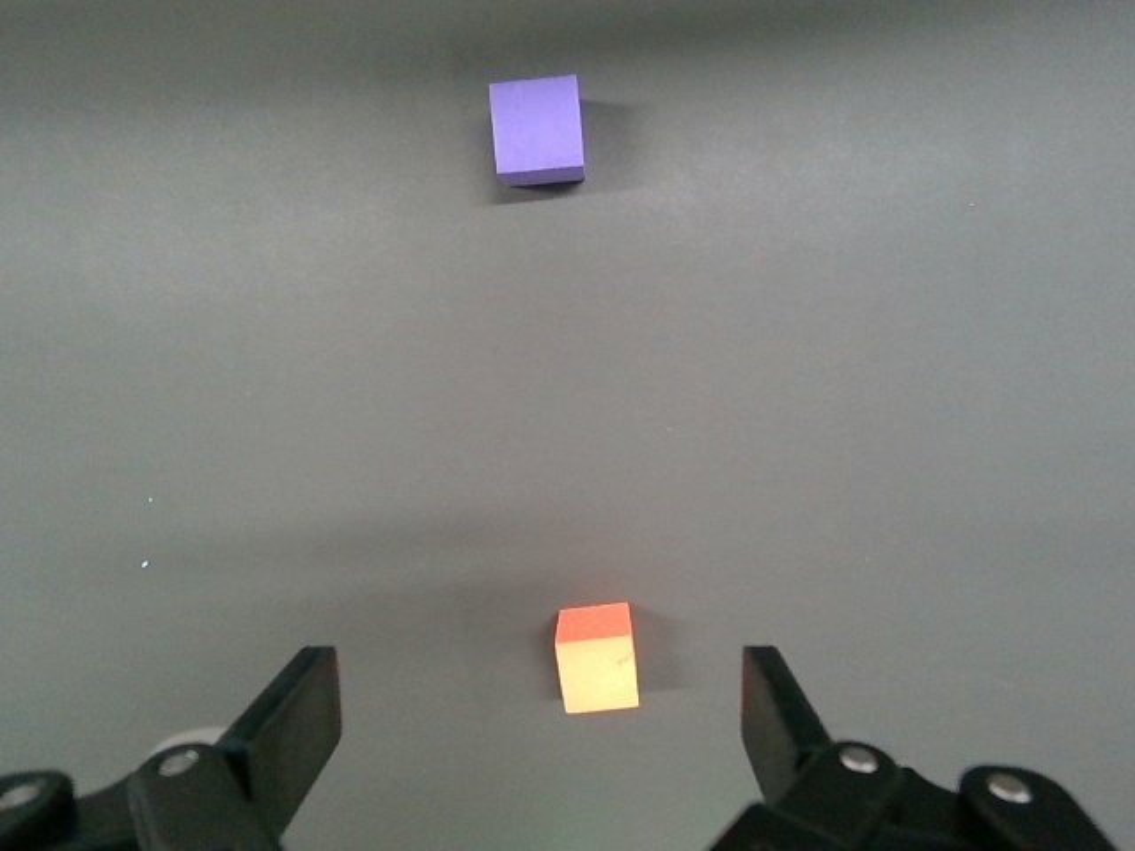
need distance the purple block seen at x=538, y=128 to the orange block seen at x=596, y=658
39.7 cm

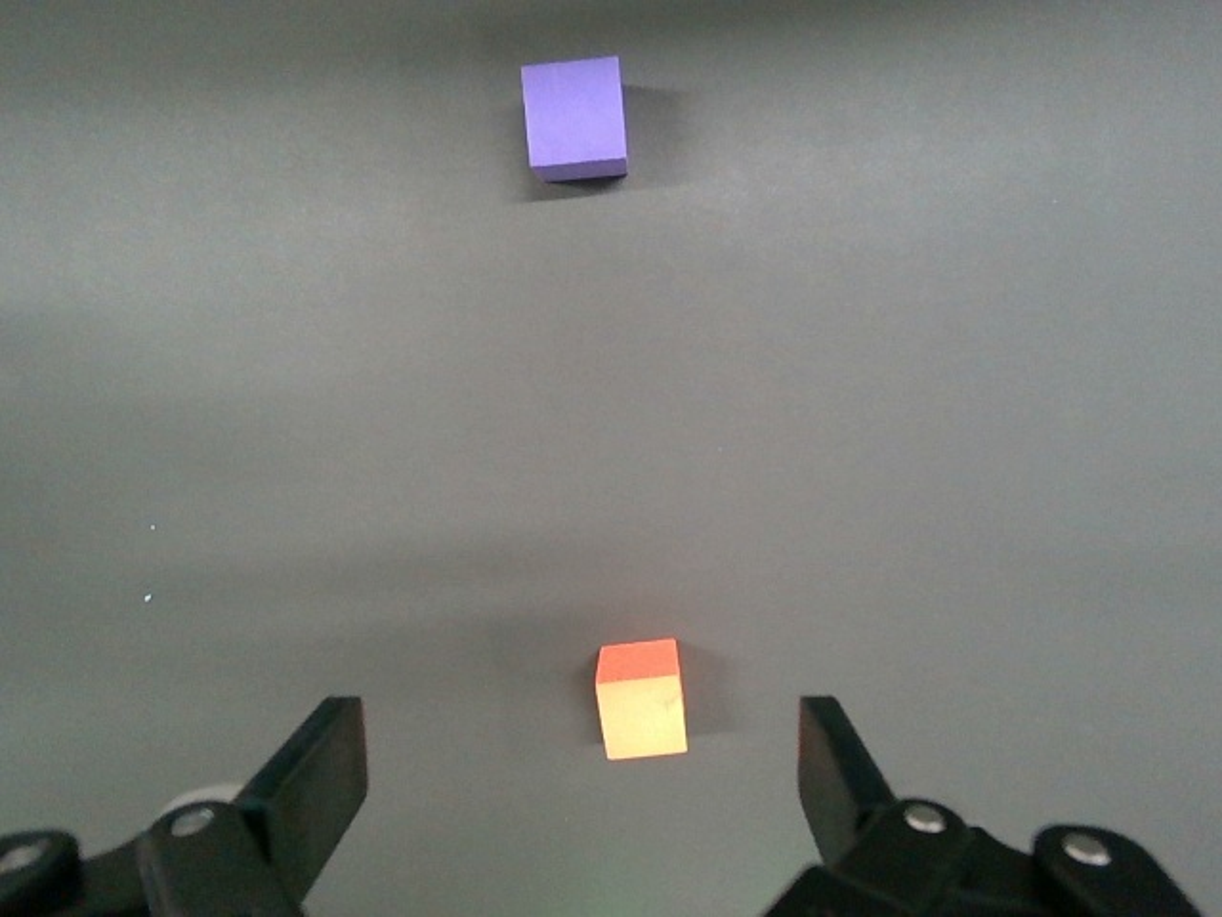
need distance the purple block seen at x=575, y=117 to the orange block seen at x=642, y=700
39.6 cm

